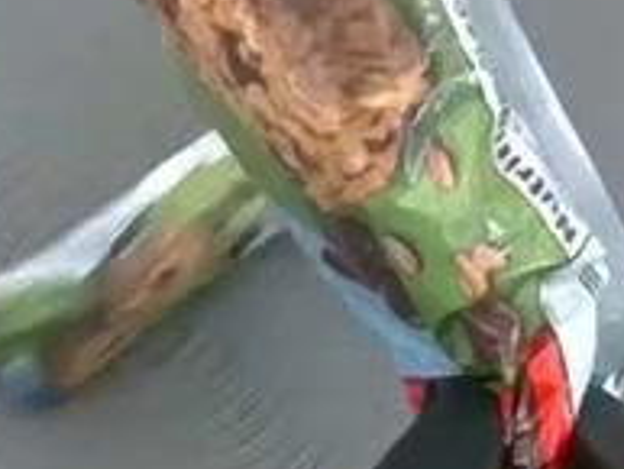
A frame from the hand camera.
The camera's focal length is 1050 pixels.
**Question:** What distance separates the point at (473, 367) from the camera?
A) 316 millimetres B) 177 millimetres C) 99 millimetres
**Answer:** C

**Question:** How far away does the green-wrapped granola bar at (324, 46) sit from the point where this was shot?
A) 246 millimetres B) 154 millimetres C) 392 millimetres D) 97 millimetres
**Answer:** D

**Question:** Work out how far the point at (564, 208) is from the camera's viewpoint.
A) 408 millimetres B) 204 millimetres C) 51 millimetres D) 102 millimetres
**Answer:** D

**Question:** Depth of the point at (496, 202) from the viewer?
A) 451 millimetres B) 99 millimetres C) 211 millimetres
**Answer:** B

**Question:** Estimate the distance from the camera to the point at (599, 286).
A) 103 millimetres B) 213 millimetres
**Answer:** A

